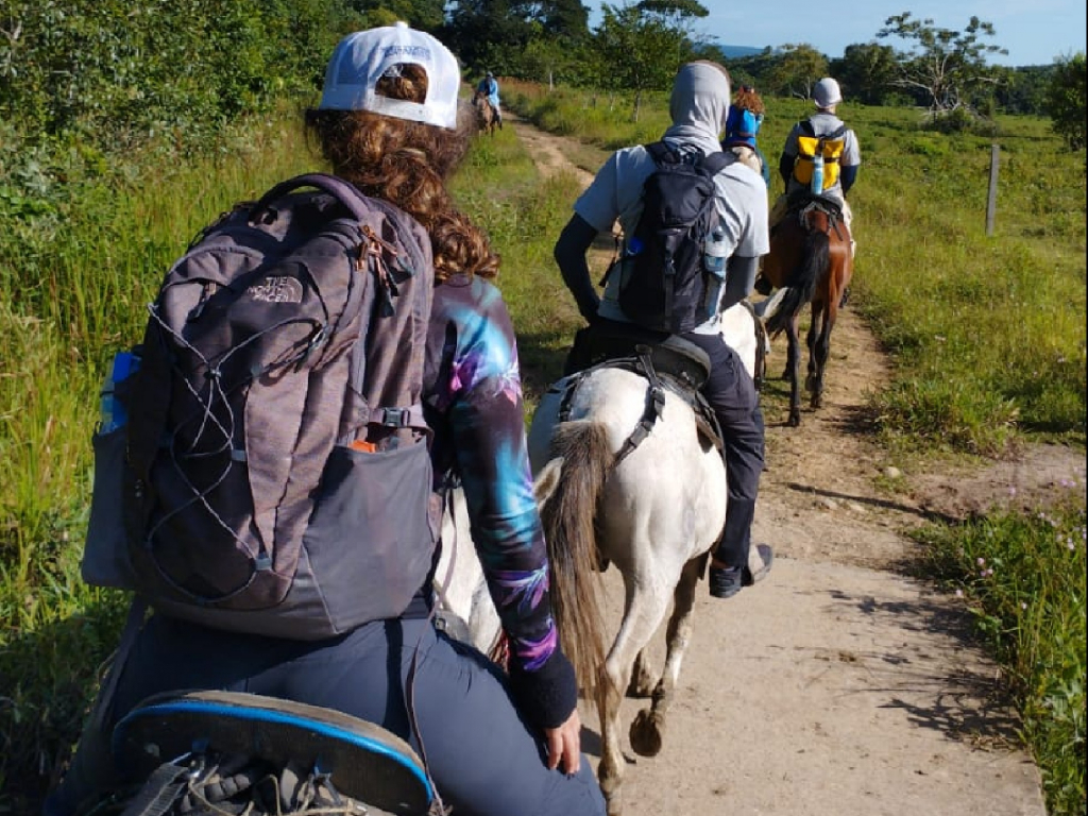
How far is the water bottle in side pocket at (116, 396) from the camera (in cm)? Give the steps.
Opposite edges: (126, 351), (107, 433)
Physical span ~ 12.7 cm
Apparent span = sqrt((126 - 107)**2 + (433 - 351)**2) = 84 px
Focal length ~ 1040 px
Distance = focal length * physical span / apparent span = 1040 * 12.7 / 84 = 157.2 cm
